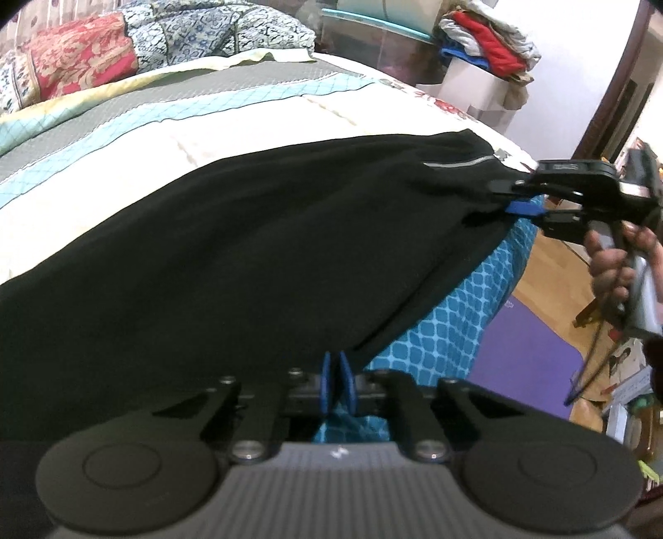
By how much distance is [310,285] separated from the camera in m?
0.182

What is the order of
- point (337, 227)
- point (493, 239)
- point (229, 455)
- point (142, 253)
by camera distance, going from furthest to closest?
point (493, 239), point (337, 227), point (142, 253), point (229, 455)

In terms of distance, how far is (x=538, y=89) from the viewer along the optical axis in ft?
3.336

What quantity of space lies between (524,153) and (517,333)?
675 mm

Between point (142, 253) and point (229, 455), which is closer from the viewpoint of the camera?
point (229, 455)

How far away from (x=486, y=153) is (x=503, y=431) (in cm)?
39.3

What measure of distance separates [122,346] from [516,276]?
355mm

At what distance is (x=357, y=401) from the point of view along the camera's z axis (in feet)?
0.326

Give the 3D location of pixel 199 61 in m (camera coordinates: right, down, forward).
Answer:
(-0.296, -0.477, 0.471)

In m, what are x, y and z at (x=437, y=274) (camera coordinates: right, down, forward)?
(0.073, -0.010, 0.222)

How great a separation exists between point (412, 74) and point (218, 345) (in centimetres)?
82.5

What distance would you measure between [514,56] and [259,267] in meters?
0.751

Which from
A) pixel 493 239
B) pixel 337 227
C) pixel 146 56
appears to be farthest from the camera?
pixel 146 56

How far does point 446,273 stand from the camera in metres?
0.226

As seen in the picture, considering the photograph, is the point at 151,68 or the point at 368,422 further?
the point at 151,68

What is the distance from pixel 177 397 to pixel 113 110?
1.650 ft

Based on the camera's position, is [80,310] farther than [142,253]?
No

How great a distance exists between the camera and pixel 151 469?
46 mm

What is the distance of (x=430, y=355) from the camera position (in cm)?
19.0

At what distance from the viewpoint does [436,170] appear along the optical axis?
0.280 meters

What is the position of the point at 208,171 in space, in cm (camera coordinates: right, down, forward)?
(-10.2, -9.1, 21.4)

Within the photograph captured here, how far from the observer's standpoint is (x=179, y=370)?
136mm

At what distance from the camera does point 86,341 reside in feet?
0.409
